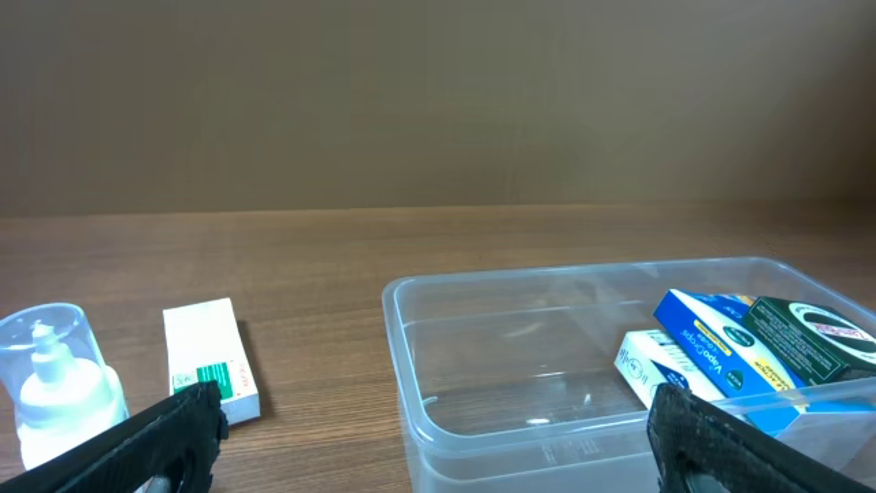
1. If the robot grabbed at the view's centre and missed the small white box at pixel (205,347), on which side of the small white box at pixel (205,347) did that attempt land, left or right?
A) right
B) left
A) right
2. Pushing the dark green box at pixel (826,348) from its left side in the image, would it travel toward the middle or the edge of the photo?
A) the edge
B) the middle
A) the edge
